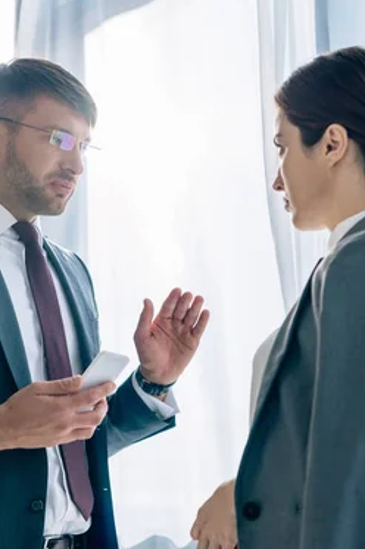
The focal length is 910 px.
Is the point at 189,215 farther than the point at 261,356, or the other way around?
the point at 189,215

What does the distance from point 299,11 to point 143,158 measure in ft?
1.67

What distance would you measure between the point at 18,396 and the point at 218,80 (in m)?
0.93

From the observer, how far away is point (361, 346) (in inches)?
39.7

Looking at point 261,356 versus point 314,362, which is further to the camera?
point 261,356

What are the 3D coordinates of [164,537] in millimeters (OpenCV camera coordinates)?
(-41, 587, 2001)

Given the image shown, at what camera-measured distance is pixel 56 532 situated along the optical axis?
1.45m

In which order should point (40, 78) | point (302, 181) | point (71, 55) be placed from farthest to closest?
point (71, 55), point (40, 78), point (302, 181)

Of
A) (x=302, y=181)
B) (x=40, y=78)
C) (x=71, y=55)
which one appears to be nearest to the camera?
(x=302, y=181)

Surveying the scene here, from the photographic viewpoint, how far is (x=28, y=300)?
1594 millimetres

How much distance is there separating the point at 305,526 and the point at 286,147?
0.54 meters

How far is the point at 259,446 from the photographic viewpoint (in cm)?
113

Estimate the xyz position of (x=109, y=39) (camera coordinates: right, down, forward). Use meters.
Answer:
(-0.18, -0.57, 2.23)

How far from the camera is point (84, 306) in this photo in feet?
5.64

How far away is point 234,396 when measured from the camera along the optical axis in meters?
1.89

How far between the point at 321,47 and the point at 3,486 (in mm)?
1021

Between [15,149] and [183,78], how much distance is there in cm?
48

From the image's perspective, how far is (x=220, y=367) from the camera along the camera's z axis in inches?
74.6

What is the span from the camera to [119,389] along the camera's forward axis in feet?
5.73

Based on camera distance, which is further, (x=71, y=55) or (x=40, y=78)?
(x=71, y=55)

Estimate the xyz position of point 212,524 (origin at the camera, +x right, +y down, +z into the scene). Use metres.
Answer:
(0.04, 0.34, 1.23)

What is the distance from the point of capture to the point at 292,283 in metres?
1.76

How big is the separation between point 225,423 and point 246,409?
51mm
